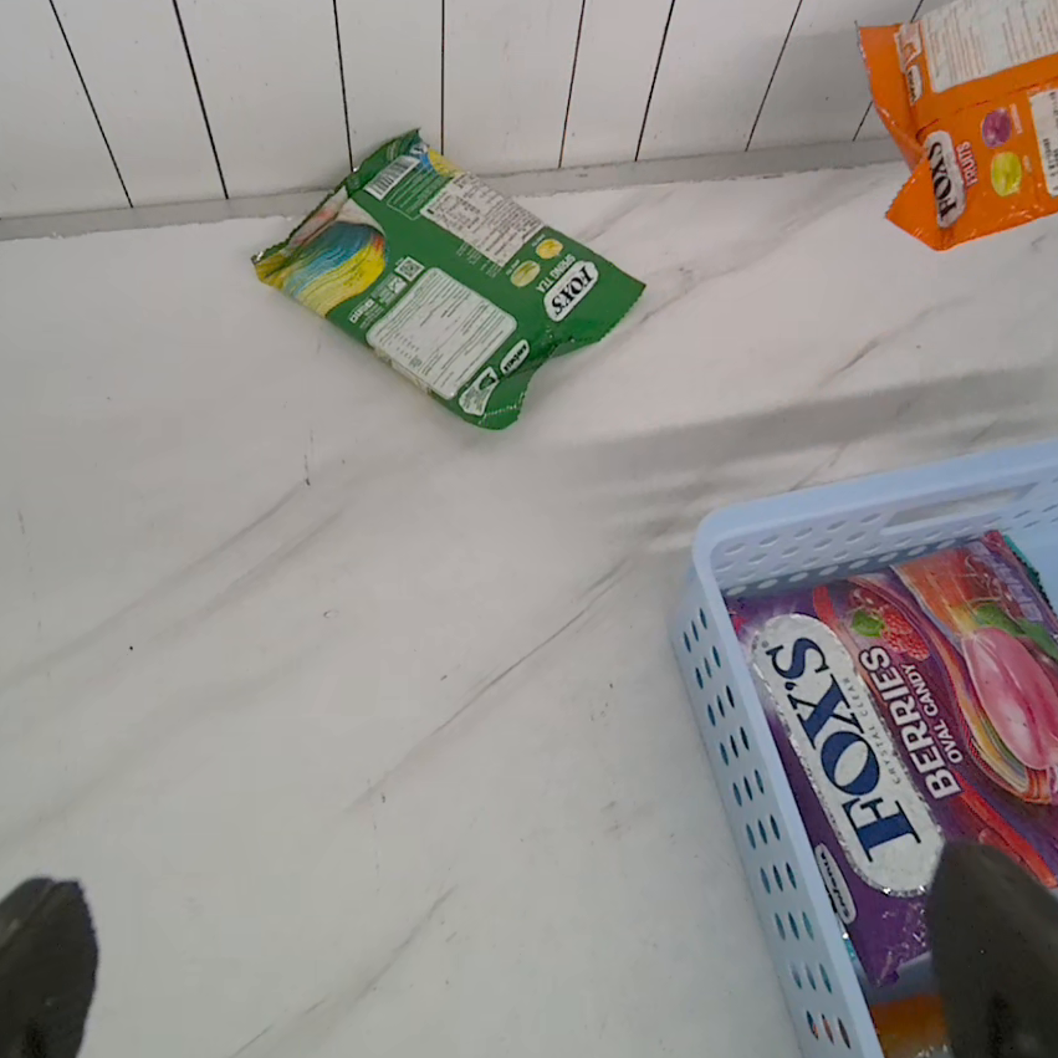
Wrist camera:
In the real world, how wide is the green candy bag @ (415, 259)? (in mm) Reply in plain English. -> The span of the green candy bag @ (415, 259) from edge to edge is 158 millimeters.
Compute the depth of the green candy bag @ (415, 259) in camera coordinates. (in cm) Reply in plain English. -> The camera is separated from the green candy bag @ (415, 259) by 45.5 centimeters.
